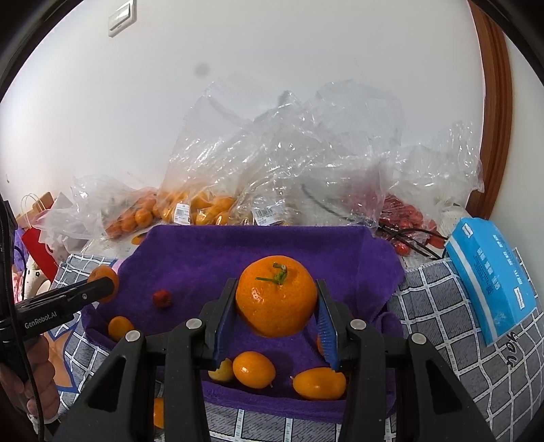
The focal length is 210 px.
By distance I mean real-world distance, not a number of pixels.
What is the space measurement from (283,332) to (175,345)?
5.1cm

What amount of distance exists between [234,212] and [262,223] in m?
0.049

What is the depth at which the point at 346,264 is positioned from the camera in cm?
24.4

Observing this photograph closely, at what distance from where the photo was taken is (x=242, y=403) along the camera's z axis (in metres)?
0.117

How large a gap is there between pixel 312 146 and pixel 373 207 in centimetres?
11.3

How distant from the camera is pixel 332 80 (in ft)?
0.911

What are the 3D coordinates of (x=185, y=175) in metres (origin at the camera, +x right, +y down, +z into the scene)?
(-0.162, -0.099, 0.339)

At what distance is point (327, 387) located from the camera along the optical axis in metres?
0.121

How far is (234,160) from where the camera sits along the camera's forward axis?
0.322 m

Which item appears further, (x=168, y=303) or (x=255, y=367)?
(x=168, y=303)

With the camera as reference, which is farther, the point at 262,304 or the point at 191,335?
the point at 262,304

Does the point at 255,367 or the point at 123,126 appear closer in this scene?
the point at 255,367

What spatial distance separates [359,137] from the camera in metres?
0.186

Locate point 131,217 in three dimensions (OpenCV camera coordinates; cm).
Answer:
(-30.9, -3.0, 37.0)

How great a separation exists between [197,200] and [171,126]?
178mm

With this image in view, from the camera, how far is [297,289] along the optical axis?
97 mm

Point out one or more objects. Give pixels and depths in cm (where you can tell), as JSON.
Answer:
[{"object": "blue tissue pack", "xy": [493, 279]}, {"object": "stemmed mandarin", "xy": [275, 296], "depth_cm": 9.3}, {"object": "small red fruit", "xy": [162, 298], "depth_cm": 21.3}]

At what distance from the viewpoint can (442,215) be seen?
29.1cm
